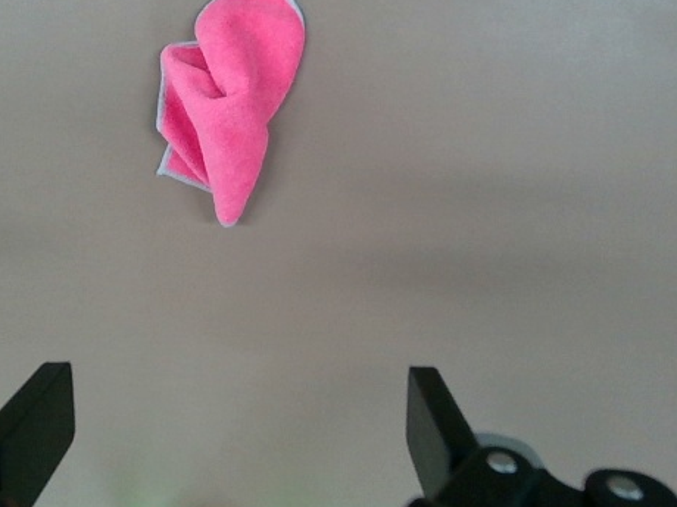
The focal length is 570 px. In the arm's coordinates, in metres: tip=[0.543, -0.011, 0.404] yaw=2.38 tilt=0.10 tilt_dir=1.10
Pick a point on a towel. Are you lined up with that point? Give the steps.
Towel: at (228, 97)
Spot straight below the gripper: (255, 152)
Offset right in the image ~ -0.021 m
Offset up in the image ~ 0.051 m
Image right, in the arm's axes = (cos(yaw), sin(yaw)) = (cos(2.38), sin(2.38)) = (-0.724, 0.690)
Image up, in the arm's axes = (-sin(yaw), cos(yaw)) = (-0.690, -0.724)
Move = offset right * image right + offset up * image up = -0.021 * (-0.724, 0.690) + 0.051 * (-0.690, -0.724) = (-0.020, -0.051) m
New position = tip + move = (0.543, -0.011) + (-0.020, -0.051) = (0.523, -0.062) m
Distance to move = sqrt((-0.020)**2 + (-0.051)**2) = 0.055 m
Lined up (within 0.02 m)? 0.055 >= 0.02, so no
